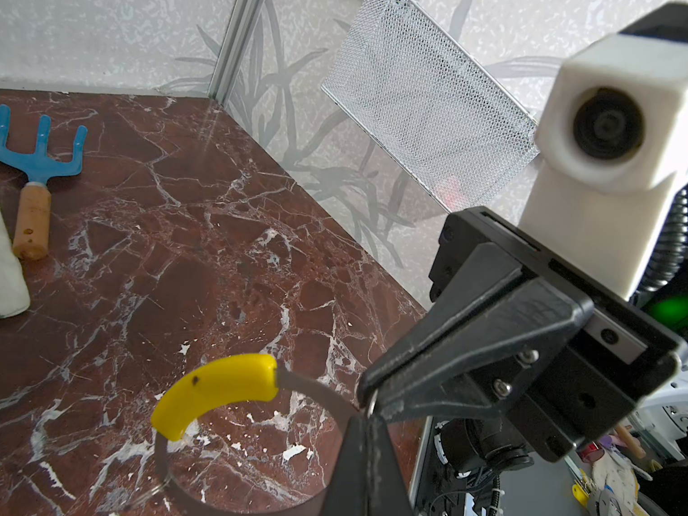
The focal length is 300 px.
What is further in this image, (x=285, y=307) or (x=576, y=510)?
(x=576, y=510)

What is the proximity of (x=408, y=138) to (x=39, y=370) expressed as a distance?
0.568 meters

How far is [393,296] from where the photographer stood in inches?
24.49

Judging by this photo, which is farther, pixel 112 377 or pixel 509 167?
pixel 509 167

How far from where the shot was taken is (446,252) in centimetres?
15.7

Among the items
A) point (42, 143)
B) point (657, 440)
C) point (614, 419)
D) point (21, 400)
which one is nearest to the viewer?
point (614, 419)

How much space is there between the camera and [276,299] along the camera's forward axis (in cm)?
45.4

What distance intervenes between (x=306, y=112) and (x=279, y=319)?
1.501 feet

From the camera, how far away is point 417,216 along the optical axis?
663mm

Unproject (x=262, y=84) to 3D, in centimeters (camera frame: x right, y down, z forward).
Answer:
(-18.0, -36.7, 70.5)

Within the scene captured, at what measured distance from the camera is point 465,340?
10.4cm

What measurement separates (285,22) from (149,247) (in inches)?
20.15

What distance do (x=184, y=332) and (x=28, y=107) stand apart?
354mm

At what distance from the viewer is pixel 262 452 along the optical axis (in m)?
0.321

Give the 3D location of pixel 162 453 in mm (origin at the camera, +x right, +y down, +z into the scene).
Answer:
(-152, 155, 270)

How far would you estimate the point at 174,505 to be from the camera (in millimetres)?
263

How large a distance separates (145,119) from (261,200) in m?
0.217

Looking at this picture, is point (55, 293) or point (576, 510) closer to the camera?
point (55, 293)

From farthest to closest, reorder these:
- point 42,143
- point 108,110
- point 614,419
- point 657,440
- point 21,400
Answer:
point 657,440, point 108,110, point 42,143, point 21,400, point 614,419

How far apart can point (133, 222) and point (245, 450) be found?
0.960ft

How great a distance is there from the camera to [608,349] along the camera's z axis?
0.363 ft

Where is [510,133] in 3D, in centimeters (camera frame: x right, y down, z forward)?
(28.5, -19.8, 49.8)

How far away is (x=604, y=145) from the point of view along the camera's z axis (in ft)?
0.276
